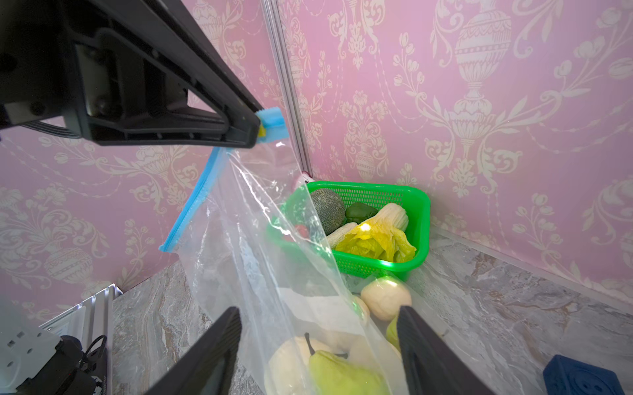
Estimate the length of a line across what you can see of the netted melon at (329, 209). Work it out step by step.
True span ~ 10.7 cm
Edge pixels: (322, 188), (337, 228)
Span in pixels = sqrt((337 - 322)**2 + (228 - 188)**2) = 43 px
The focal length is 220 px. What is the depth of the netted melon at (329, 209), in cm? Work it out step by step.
Distance from the camera = focal length * true span / span in pixels = 220 * 10.7 / 43 = 54.7 cm
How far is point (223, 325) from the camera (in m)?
0.081
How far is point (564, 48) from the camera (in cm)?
31.4
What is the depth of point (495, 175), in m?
0.449
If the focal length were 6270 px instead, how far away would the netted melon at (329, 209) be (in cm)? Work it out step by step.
Distance from the camera = focal length * true span / span in pixels = 6270 * 10.7 / 43 = 1560.2 cm
